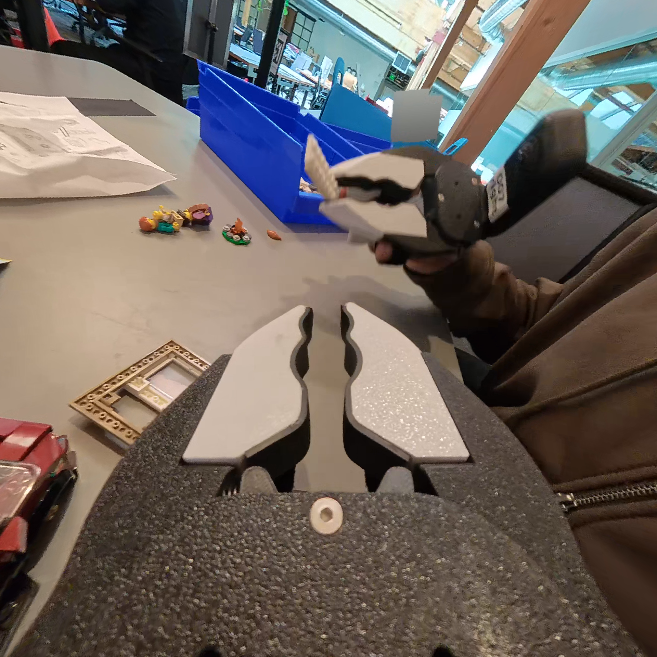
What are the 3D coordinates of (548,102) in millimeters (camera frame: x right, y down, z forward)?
(3133, -3226, 3928)

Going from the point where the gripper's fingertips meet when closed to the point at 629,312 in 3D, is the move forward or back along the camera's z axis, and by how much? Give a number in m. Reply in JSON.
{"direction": "forward", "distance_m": 0.082}

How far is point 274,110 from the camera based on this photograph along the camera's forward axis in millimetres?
538

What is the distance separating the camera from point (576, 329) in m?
0.259

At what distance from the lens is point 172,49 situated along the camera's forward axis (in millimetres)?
1434

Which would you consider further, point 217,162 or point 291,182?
point 217,162

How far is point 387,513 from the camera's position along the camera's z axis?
0.050 meters

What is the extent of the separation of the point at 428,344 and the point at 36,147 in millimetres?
470

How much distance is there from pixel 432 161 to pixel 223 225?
0.234 m

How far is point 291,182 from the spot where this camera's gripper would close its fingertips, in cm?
28.3

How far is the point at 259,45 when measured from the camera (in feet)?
13.233

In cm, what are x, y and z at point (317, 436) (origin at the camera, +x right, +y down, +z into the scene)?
(-0.8, 7.6, 19.5)

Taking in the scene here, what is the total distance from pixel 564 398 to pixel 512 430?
0.056 m

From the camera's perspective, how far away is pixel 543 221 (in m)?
0.641

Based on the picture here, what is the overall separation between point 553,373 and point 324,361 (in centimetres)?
21.1

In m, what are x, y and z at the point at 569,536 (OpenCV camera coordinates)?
(0.044, 0.038, 0.051)

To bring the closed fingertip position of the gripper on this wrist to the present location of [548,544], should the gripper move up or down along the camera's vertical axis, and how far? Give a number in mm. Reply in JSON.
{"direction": "down", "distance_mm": 48}

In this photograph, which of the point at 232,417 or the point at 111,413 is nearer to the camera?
the point at 232,417

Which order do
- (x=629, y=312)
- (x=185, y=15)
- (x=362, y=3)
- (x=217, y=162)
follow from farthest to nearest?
1. (x=362, y=3)
2. (x=185, y=15)
3. (x=217, y=162)
4. (x=629, y=312)

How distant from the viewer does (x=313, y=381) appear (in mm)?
228

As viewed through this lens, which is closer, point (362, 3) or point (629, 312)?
point (629, 312)

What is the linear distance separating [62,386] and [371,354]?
0.170m

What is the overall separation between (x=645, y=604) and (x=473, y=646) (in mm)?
226

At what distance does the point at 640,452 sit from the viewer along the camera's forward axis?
7.06 inches

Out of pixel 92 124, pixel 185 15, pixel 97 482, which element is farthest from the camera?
pixel 185 15

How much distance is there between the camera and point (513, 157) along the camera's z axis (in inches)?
8.10

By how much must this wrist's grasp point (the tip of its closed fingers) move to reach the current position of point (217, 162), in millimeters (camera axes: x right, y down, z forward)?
(-181, -262, 307)
